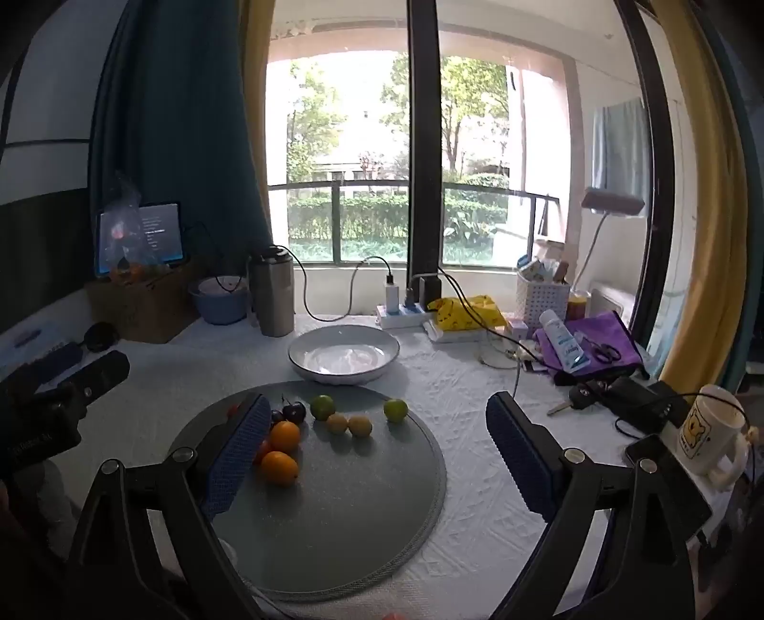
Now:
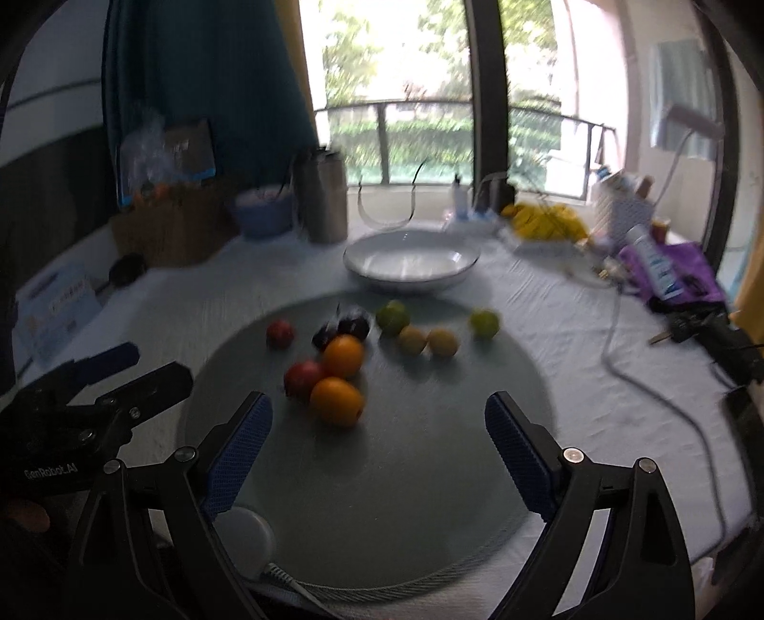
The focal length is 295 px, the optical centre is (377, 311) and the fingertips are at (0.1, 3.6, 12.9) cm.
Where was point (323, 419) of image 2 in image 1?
[270, 480]
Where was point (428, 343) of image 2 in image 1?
[348, 426]
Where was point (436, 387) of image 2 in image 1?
[354, 459]
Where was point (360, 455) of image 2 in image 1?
[296, 505]
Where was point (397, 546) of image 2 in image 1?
[325, 564]
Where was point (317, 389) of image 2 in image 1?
[266, 458]
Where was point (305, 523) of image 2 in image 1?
[260, 548]
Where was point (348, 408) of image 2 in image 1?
[288, 471]
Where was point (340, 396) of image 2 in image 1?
[283, 463]
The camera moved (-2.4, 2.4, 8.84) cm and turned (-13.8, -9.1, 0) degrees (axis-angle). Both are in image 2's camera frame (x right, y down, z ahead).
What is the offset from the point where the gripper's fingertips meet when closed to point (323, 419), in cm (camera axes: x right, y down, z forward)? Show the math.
Match in image 1: (270, 480)
Lens distortion: too large to triangulate
Estimated depth ≈ 19.4 cm
Right of the camera ≈ -3.8 cm
Down from the camera ≈ 7.5 cm
Offset = (right, down, depth) − fingertips = (-3.8, 7.5, 19.4) − (0.1, 3.6, 12.9) = (-3.9, 3.9, 6.5) cm
Between the fingers? no
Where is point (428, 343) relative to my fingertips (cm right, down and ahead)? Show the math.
Match in image 1: (348, 426)
Lens distortion: too large to triangulate
Estimated depth ≈ 25.0 cm
Right of the camera = (x − centre x) × depth / focal length = (428 − 377) × 25.0 / 295 = 4.3 cm
Down from the camera = (y − centre y) × depth / focal length = (343 − 311) × 25.0 / 295 = 2.7 cm
Offset = (right, down, depth) − fingertips = (4.3, 2.7, 25.0) − (0.1, 3.6, 12.9) = (4.2, -0.9, 12.1) cm
Between the fingers? no
